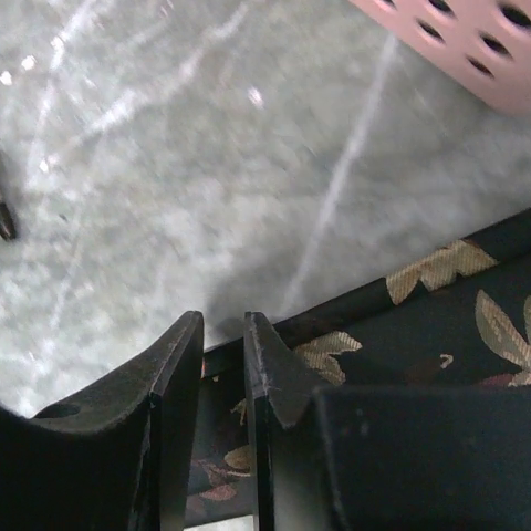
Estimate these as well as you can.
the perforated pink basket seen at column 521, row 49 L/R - right
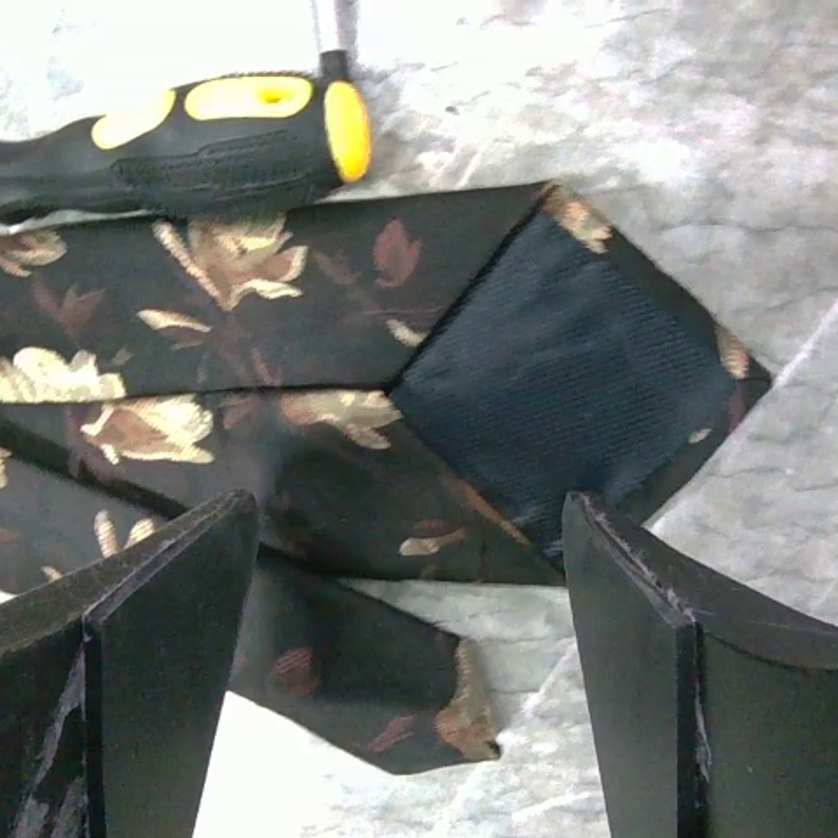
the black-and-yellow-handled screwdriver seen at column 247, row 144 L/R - left
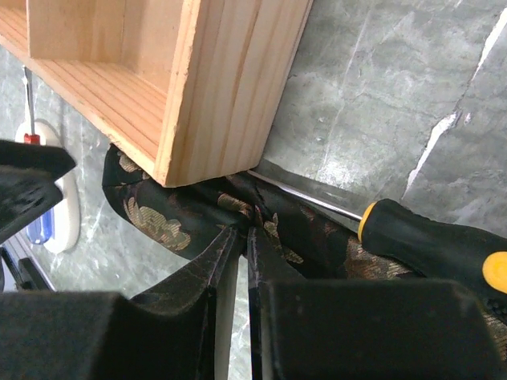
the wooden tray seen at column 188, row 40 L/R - left
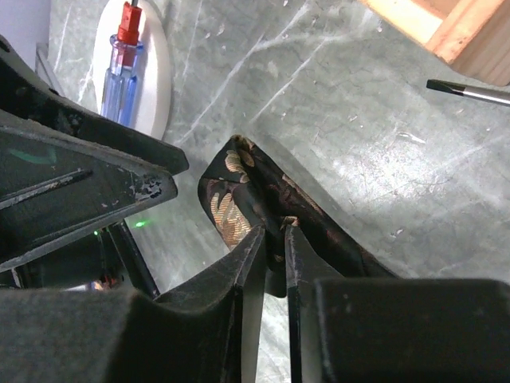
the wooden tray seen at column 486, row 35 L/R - right
